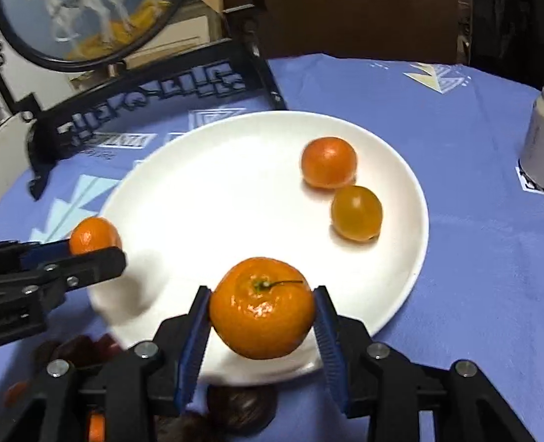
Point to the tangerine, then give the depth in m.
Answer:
[328,163], 0.223 m

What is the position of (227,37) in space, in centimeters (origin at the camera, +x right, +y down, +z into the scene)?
(-5.6, -23.9, 34.0)

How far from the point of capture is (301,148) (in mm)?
283

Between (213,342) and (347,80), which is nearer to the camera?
(213,342)

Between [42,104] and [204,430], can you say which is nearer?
[204,430]

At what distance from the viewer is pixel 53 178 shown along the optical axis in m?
0.37

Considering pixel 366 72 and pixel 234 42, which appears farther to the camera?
pixel 366 72

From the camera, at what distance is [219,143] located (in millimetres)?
299

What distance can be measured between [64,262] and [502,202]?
0.32 metres

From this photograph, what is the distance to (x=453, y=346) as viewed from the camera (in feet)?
0.50

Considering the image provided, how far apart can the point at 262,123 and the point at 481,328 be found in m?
0.27

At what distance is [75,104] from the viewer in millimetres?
344

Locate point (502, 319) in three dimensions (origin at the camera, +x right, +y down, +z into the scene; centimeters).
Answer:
(15.4, 6.7, 15.1)

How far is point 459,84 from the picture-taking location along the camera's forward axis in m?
0.34

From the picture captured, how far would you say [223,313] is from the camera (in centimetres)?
10.5

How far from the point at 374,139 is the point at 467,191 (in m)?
0.10

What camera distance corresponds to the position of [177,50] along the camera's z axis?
104.3cm

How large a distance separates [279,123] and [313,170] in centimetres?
8.8
